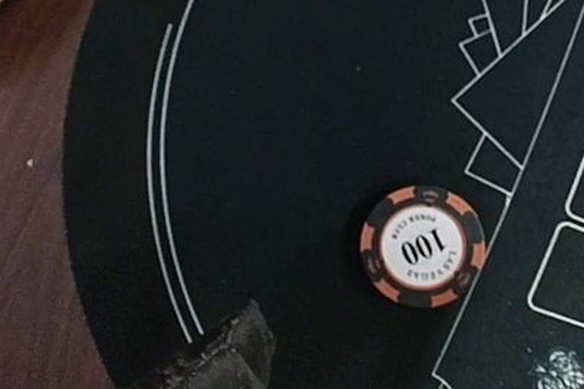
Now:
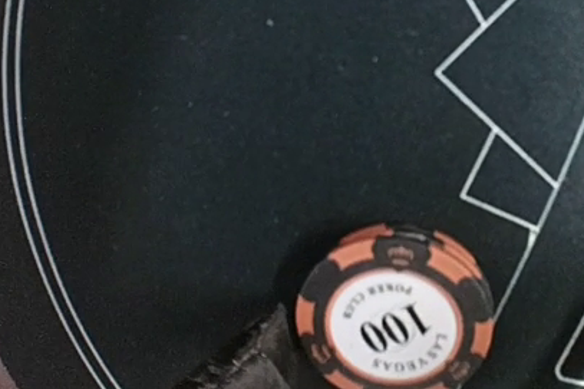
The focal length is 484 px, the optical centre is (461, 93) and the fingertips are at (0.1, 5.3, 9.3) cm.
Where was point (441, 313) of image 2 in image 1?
[453, 236]
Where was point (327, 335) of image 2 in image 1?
[380, 251]
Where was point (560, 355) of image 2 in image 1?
[530, 287]
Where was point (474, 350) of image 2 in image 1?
[473, 264]
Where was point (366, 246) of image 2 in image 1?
[410, 190]
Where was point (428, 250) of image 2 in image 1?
[446, 193]
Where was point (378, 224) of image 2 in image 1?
[414, 187]
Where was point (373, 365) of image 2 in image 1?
[407, 274]
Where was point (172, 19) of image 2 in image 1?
[295, 61]
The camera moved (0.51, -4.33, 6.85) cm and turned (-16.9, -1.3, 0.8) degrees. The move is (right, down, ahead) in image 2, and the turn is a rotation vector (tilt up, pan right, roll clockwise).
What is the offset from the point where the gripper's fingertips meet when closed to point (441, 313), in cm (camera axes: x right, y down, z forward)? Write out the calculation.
In image 1: (453, 236)
Lens distortion: significant, but it mostly cancels in the depth
Without the rotation = (453, 236) rotated by (16.9, 1.3, -0.8) degrees = (465, 89)
Shift in y = 89 - 313 = -224 px
Pixels from centre = 89 - 93 = -4 px
Depth = (focal length * move down - pixels from centre * move ahead) / shift = (484 * (-4.33) - (-4) * 6.85) / (-224) = (-2095.72 - (-27.4)) / (-224) = -2068.32 / (-224) = 9.2 cm
Right of the camera ≈ -0.4 cm
Down from the camera ≈ 4.5 cm
From the fingertips = (right, down, depth) - fingertips = (-0.4, 4.5, 9.2) - (0.1, 5.3, 9.3) = (-0.5, -0.8, -0.1) cm
Would the fingertips close on that exact spot? yes
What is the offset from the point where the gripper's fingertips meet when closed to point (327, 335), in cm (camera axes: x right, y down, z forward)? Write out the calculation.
In image 1: (380, 251)
Lens distortion: too large to triangulate
Depth ≈ 8.7 cm
Right of the camera ≈ -2.7 cm
Down from the camera ≈ 4.9 cm
From the fingertips = (right, down, depth) - fingertips = (-2.7, 4.9, 8.7) - (0.1, 5.3, 9.3) = (-2.8, -0.4, -0.6) cm
Would the fingertips close on that exact spot? maybe
